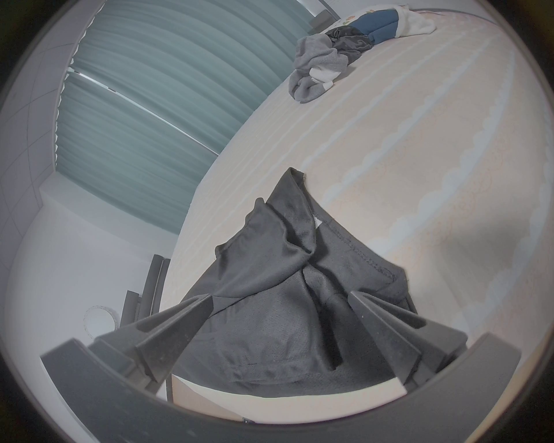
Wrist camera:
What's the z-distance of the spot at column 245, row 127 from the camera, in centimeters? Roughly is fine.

89 cm.

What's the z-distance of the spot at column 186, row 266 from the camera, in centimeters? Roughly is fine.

47 cm.

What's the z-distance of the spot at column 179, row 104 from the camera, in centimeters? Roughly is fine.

103 cm.

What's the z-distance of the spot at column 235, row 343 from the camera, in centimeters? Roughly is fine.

14 cm.

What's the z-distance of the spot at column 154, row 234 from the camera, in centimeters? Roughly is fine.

194 cm.

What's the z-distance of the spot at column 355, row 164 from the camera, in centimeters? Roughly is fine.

15 cm.

